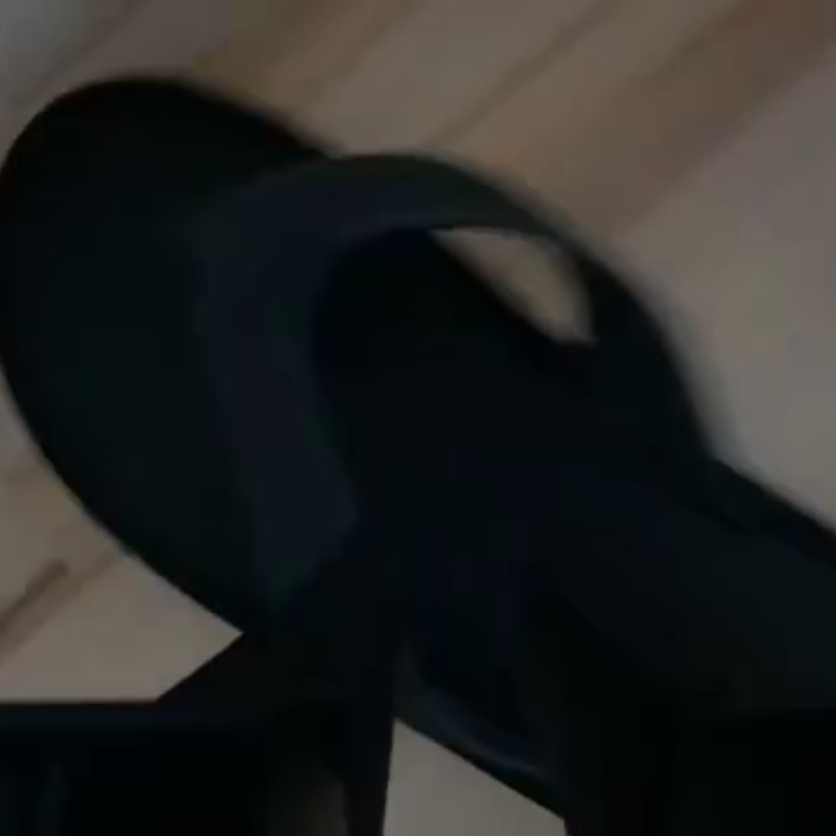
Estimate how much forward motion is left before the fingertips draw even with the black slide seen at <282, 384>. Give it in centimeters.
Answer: The black slide seen at <282, 384> is 7.9 centimeters ahead.
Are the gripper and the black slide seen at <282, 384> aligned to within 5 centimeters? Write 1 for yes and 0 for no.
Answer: 1
